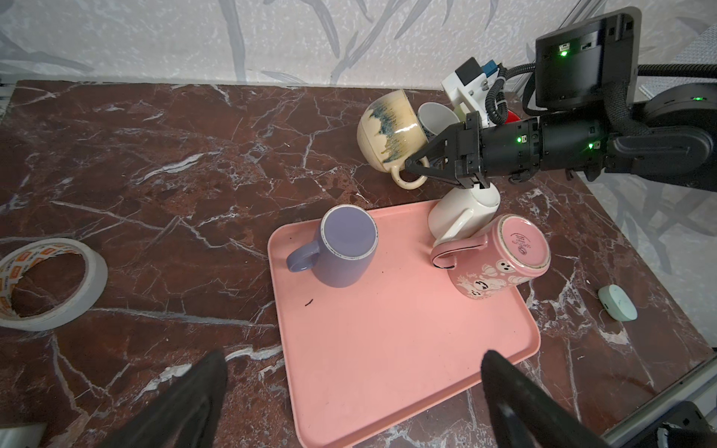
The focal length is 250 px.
Q: Suppose the white mug seen at (461, 213) leans over sideways onto the blue mug seen at (340, 252). Which side of the white mug seen at (461, 213) should be propped, right or left, camera's view?
A: left
Q: Would moving the blue mug seen at (340, 252) a bit to the right, as the camera sees it, bring it sideways closer to the white mug seen at (461, 213)?
A: yes
Q: Suppose the pink mug seen at (494, 260) gets flicked horizontally so it leaves the picture as soon as possible. Does it go left or right?
A: right
